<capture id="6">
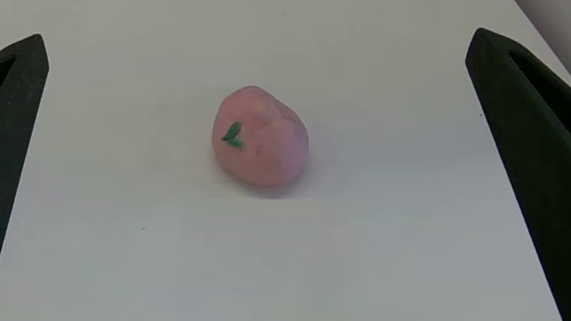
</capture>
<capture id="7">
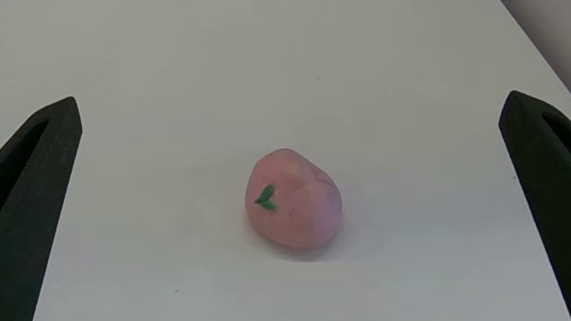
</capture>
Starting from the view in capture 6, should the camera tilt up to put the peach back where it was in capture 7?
yes

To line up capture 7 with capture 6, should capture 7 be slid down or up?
up

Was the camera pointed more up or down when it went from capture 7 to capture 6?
down

